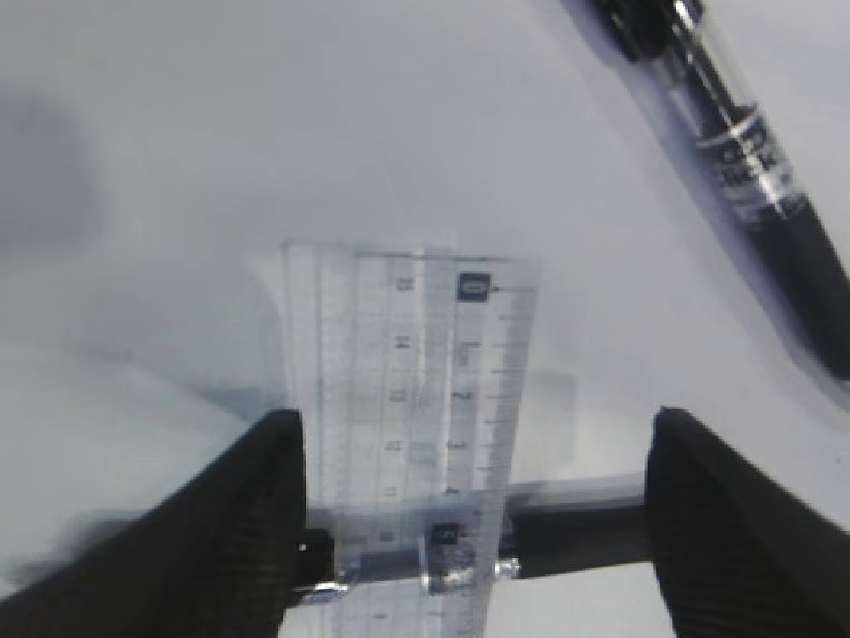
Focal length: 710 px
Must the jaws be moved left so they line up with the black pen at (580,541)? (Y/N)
N
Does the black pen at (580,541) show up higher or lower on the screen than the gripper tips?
lower
